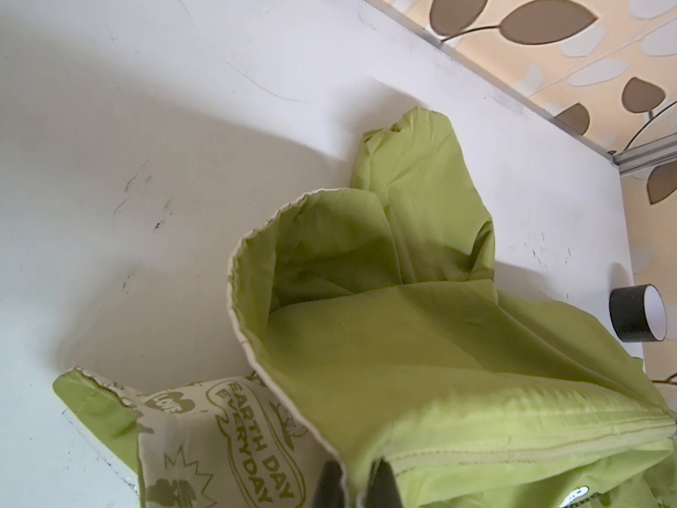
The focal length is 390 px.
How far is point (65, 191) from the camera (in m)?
0.243
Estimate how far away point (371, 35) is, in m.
0.425
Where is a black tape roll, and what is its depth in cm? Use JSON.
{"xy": [639, 312], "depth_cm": 60.8}
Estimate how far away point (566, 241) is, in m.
0.599
